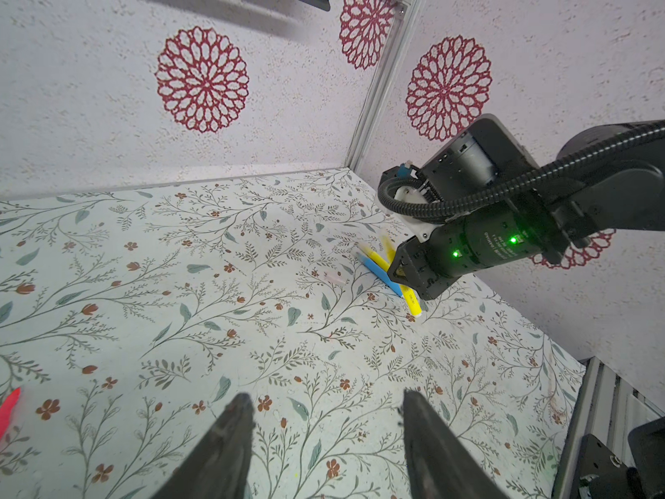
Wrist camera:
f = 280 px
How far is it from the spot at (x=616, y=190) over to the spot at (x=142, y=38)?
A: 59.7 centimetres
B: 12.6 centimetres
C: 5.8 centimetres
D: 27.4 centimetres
A
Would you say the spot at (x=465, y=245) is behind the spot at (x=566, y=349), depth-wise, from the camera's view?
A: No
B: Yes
A
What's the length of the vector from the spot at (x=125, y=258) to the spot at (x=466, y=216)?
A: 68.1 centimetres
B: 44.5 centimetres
B
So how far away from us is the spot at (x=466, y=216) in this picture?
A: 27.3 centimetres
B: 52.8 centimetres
A
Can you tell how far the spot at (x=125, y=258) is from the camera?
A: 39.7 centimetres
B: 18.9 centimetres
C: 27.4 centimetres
A
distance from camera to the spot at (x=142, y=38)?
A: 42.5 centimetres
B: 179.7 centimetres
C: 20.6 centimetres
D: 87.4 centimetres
A
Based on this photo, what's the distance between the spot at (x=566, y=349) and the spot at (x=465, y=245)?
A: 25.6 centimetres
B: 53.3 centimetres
B
